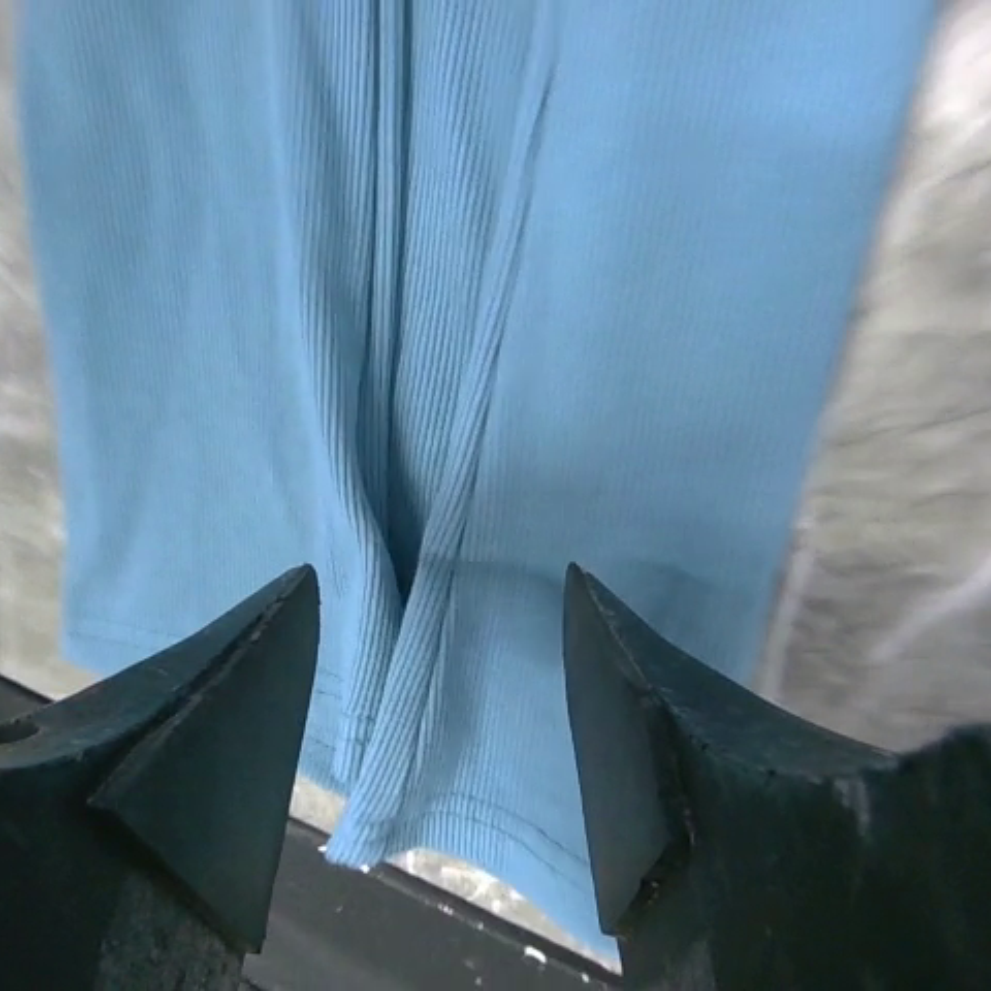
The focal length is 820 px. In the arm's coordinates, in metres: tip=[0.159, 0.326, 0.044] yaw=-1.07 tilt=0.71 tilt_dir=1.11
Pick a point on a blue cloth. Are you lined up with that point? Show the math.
Blue cloth: pixel (442, 300)
Going straight down, the gripper lands at: (506, 538)
Gap right in the image ≈ -0.014 m
Gap up in the image ≈ 0.049 m
Image right, in the arm's axes = (cos(yaw), sin(yaw)) = (cos(-1.07), sin(-1.07)) = (0.480, -0.877)
Image up, in the arm's axes = (-sin(yaw), cos(yaw)) = (0.877, 0.480)
Move = gap right * image right + gap up * image up = -0.014 * (0.480, -0.877) + 0.049 * (0.877, 0.480) = (0.036, 0.036) m
Target = tip + move = (0.159, 0.326) + (0.036, 0.036) = (0.195, 0.362) m
Distance to move = sqrt(0.036^2 + 0.036^2) = 0.051 m
Lined up (within 0.02 m)? 0.051 >= 0.02, so no
